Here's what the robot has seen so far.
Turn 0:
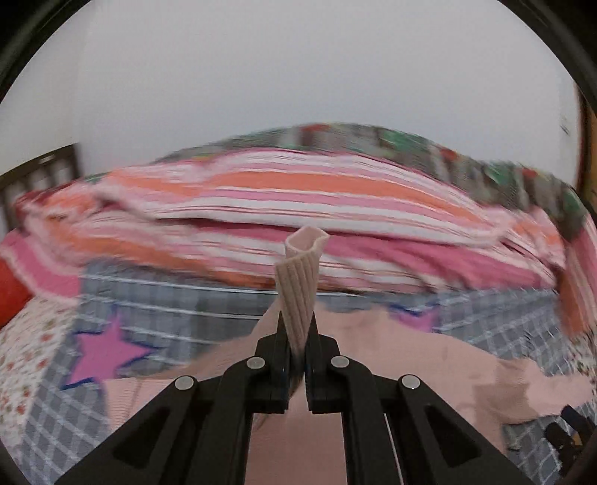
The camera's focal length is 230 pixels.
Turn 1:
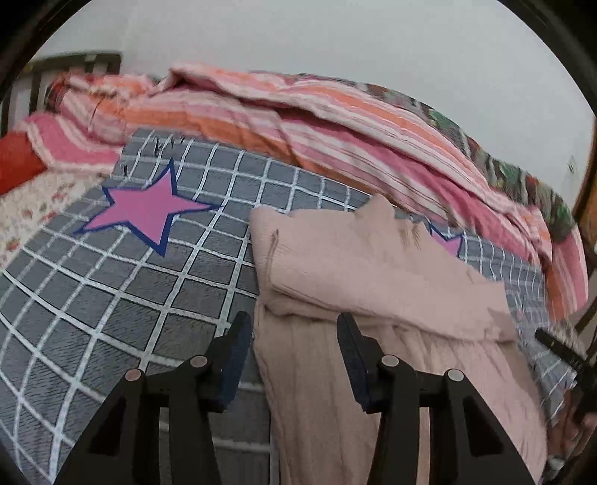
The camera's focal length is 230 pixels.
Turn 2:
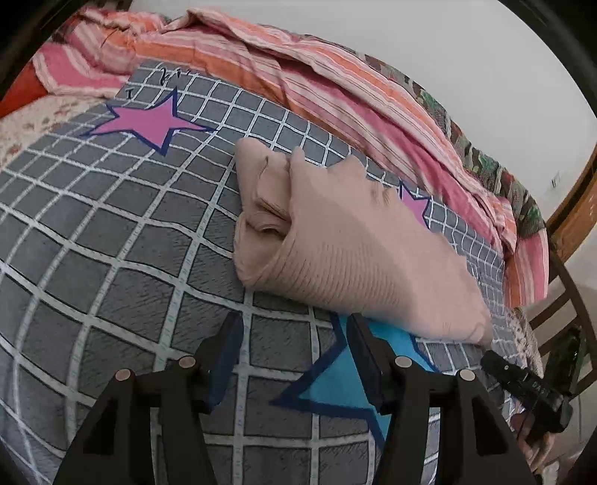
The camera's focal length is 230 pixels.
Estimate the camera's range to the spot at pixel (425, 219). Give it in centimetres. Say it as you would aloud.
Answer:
forty-one centimetres
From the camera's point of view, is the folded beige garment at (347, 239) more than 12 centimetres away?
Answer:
yes
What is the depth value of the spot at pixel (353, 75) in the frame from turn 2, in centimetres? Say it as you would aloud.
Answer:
thirty centimetres
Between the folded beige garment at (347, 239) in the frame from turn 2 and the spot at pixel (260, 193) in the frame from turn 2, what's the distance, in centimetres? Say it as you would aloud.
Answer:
seven centimetres
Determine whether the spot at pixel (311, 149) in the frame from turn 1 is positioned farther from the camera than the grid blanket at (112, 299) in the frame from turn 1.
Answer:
yes
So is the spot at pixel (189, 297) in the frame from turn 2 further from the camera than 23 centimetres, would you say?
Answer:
no
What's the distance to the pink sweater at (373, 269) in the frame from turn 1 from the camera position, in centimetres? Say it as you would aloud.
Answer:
twenty-one centimetres
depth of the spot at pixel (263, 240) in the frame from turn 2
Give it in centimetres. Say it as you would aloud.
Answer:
fifteen centimetres
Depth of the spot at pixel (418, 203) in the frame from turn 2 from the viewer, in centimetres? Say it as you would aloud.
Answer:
forty centimetres
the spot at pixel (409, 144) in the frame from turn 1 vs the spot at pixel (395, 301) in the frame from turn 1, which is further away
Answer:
the spot at pixel (409, 144) in the frame from turn 1
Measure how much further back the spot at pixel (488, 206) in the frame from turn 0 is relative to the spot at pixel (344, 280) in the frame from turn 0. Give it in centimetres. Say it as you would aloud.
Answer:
five centimetres
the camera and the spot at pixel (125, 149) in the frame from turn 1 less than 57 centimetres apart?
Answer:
yes
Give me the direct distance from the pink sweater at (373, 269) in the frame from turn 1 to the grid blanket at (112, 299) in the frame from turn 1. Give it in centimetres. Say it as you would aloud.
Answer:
twenty-two centimetres
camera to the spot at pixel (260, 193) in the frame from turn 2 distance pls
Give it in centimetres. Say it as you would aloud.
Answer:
sixteen centimetres
